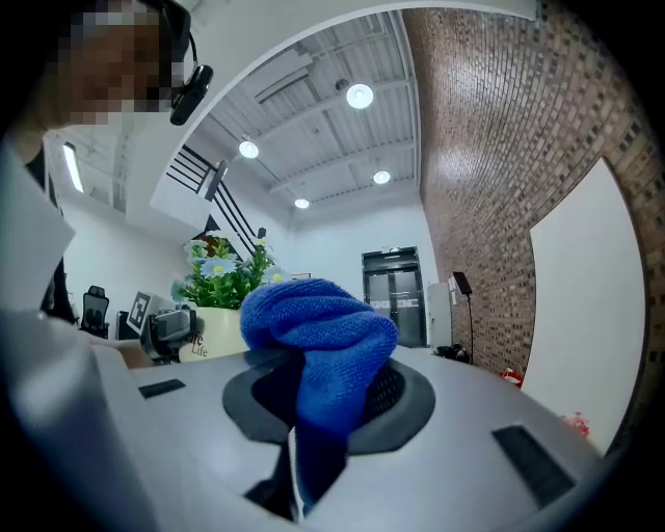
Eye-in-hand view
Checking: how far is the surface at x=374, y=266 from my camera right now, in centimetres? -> Approx. 543.8 centimetres
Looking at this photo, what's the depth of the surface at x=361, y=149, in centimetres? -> Approx. 449.4 centimetres
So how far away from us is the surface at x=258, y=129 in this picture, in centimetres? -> Approx. 364.3 centimetres
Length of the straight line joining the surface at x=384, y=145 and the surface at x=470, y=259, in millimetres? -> Approx. 4286 millimetres
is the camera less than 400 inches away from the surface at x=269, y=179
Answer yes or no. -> Yes
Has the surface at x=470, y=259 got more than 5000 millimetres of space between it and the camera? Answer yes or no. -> No
